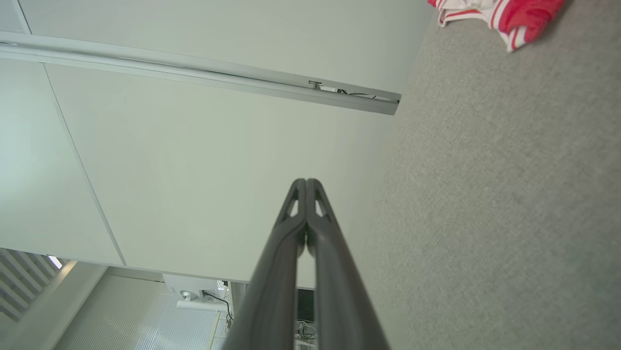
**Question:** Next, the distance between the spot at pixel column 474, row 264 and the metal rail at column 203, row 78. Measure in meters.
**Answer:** 0.704

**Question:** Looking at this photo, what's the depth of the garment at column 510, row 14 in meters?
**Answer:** 0.165

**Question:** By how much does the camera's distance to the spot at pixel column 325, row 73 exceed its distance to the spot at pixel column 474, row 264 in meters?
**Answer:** 0.454

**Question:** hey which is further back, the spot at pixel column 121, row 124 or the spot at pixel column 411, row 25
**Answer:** spot at pixel column 121, row 124

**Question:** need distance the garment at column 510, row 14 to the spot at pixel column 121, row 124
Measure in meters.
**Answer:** 0.927

